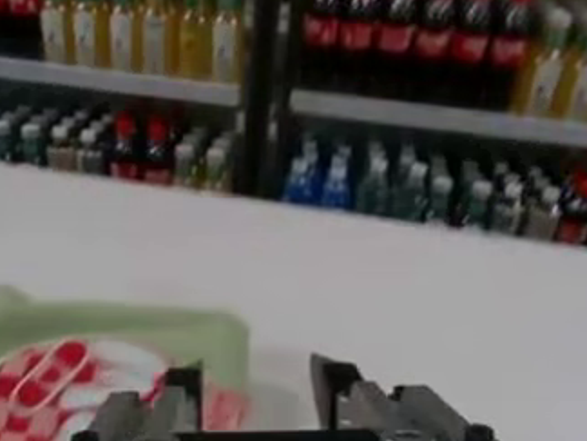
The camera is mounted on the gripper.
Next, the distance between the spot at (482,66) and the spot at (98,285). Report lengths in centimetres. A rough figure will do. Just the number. 101
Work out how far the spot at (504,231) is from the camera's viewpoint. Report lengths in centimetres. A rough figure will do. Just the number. 130
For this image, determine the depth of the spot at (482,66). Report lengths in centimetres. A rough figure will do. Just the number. 121
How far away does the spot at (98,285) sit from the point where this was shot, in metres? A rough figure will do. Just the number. 0.41
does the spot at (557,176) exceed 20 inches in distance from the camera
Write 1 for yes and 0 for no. 1
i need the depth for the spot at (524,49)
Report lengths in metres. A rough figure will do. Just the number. 1.20
